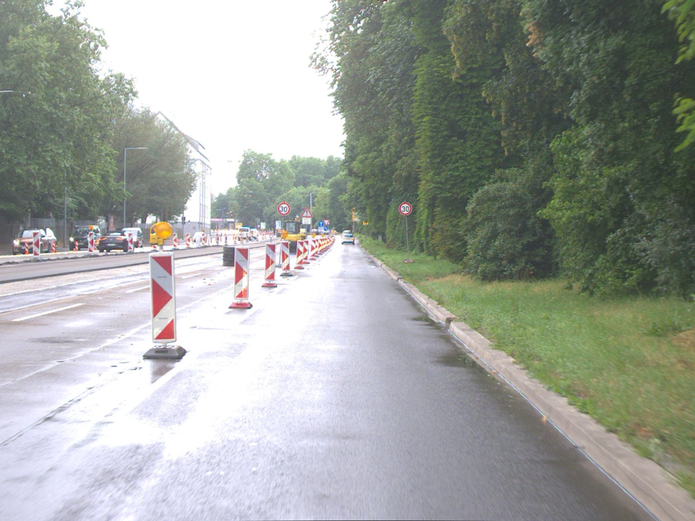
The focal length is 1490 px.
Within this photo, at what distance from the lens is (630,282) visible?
26.8m

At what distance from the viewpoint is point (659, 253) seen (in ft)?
90.5

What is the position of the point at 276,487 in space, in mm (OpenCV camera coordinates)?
(-432, 1370, 9052)

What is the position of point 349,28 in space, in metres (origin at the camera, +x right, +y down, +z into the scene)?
(0.06, -10.26, 66.31)

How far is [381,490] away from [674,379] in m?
5.14

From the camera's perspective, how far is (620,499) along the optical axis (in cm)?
885

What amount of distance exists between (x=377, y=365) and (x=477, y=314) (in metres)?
9.10

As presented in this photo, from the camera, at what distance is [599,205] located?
2833 centimetres

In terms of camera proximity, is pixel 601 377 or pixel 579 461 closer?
pixel 579 461

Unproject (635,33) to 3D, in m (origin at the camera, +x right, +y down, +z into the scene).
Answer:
(4.32, -3.38, 22.26)

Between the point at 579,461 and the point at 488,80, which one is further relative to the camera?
the point at 488,80

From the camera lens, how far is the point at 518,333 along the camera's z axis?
19017mm

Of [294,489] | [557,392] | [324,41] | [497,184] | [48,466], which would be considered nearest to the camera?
[294,489]

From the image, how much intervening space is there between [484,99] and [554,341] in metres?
27.8

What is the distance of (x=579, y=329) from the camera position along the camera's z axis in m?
18.8

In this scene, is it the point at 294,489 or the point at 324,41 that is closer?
the point at 294,489

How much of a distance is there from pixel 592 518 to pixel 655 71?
1444 centimetres

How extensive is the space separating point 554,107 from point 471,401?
2569 centimetres

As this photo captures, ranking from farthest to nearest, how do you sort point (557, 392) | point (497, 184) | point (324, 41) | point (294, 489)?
point (324, 41) > point (497, 184) > point (557, 392) > point (294, 489)

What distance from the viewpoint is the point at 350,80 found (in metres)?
66.1

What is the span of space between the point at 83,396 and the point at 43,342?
6.62 metres

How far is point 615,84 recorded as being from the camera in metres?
22.7

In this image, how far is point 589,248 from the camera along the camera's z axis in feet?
101
